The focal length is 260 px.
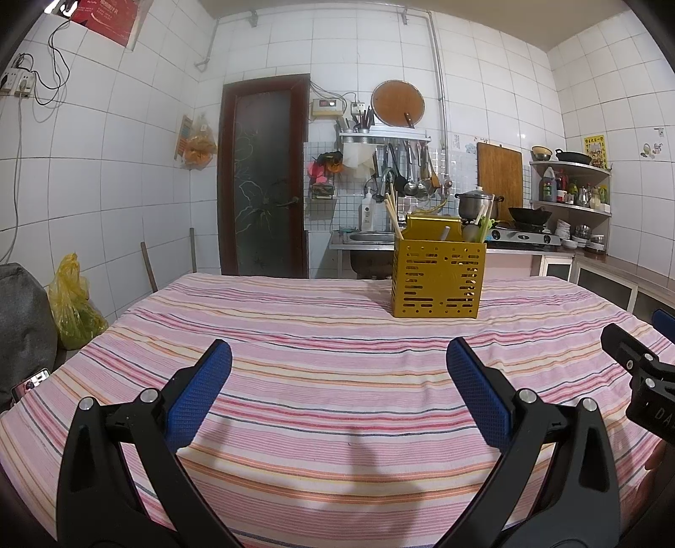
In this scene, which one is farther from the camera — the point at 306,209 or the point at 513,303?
the point at 306,209

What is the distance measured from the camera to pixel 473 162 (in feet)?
5.144

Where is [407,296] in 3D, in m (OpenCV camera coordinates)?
(0.113, 0.045, 0.410)

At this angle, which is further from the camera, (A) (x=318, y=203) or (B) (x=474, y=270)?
(A) (x=318, y=203)

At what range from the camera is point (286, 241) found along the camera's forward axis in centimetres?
175.4

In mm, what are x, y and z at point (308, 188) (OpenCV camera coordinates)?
(-191, -524, 1642)

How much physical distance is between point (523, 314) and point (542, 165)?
1.879m

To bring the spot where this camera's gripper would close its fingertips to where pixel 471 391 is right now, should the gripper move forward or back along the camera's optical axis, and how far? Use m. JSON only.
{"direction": "back", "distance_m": 0.051}

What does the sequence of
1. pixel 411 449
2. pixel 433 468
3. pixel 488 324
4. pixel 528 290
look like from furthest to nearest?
pixel 528 290
pixel 488 324
pixel 411 449
pixel 433 468

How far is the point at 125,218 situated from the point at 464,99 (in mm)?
2319

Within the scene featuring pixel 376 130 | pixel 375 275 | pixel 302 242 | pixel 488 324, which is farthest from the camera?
pixel 302 242

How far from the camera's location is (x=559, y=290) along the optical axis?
0.471m

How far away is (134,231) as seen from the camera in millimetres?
1101

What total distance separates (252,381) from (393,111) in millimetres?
1771

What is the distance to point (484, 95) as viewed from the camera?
1431mm

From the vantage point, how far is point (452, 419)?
0.190 metres

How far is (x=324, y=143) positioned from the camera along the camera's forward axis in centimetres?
156.8

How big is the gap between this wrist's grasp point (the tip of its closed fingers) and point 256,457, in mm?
128

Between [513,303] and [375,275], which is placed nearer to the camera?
[513,303]

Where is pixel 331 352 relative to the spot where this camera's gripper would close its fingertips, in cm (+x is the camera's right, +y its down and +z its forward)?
(-0.7, 7.0, 18.2)

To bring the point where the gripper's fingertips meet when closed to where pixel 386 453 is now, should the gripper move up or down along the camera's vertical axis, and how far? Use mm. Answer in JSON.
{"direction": "down", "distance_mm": 108}

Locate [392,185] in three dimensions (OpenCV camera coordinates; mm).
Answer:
(327, -497, 1487)

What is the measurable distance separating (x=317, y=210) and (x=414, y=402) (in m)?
1.557

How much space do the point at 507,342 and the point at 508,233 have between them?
115.8 centimetres

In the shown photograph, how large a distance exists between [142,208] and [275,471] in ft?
5.087

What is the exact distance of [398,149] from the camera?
4.971 feet

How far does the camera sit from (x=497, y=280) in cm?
56.6
